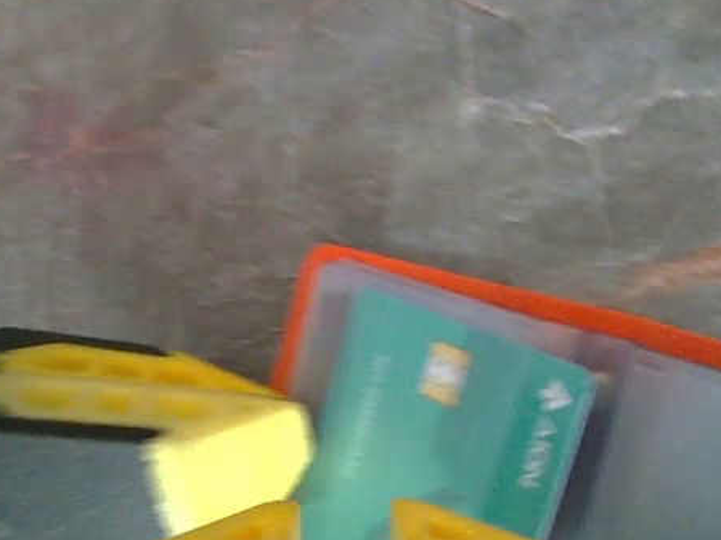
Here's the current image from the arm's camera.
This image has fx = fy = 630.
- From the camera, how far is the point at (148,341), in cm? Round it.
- 19 cm
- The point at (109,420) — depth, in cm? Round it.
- 11 cm
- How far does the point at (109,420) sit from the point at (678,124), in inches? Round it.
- 4 in
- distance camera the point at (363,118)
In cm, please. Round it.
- 15 cm
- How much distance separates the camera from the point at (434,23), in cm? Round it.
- 14 cm
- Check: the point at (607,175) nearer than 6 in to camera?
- yes
